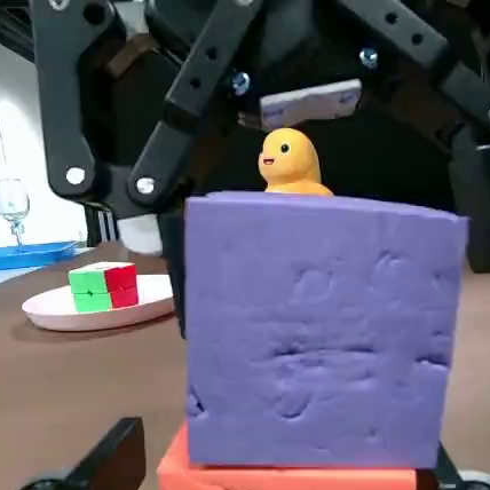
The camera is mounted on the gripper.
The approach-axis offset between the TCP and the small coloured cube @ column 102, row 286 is 12 in.
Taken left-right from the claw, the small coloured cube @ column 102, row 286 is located 8 in left.
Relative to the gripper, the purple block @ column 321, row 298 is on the right.
